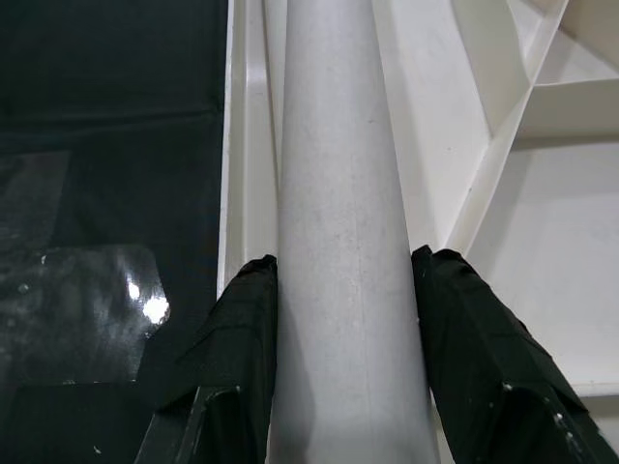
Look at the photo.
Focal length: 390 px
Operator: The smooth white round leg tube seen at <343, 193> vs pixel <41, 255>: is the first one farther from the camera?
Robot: no
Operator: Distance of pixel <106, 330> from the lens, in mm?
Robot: 159
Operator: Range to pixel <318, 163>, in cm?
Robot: 10
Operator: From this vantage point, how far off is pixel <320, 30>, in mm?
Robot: 121
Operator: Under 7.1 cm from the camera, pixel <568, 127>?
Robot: no
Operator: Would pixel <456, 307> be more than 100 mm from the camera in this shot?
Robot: no
